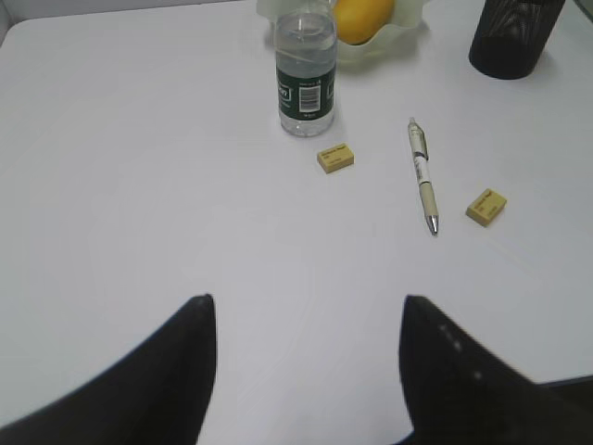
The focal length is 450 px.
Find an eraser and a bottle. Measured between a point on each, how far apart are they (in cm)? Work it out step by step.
Eraser: pixel (485, 209), depth ≈ 40.9 cm
Bottle: pixel (306, 36), depth ≈ 40.0 cm
Difference in the image plane ≈ 22.0 cm
Depth difference = 40.9 - 40.0 = 0.9 cm
Straight-line distance = √(difference in the image plane² + depth difference²) = √(22.0² + 0.9²) = 22.0 cm
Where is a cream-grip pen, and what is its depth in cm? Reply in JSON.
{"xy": [414, 132], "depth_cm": 47.4}
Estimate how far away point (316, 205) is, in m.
0.429
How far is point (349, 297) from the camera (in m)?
0.370
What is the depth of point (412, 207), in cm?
42.5
